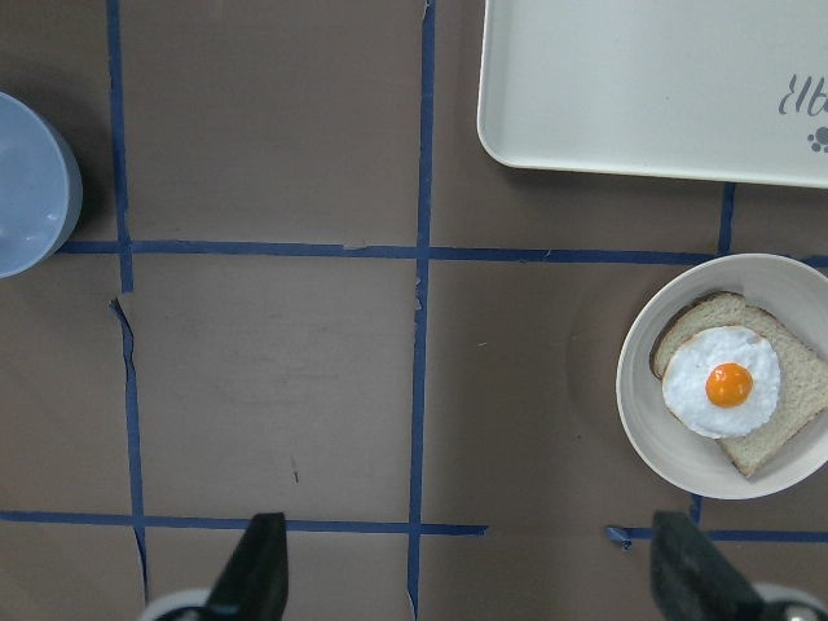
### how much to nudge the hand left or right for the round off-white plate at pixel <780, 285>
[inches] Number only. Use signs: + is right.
+10.7

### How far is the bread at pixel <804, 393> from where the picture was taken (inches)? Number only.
18.7

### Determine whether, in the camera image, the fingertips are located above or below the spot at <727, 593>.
Above.

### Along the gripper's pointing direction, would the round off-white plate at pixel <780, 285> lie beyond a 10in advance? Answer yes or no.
Yes.

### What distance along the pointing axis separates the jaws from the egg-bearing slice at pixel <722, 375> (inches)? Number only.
12.0

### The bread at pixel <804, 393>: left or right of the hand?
right

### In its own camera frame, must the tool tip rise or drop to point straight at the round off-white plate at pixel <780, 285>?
up

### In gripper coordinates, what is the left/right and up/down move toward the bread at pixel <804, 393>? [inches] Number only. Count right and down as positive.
[+11.5, +1.7]

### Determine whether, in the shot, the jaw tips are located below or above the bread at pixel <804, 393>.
Below.

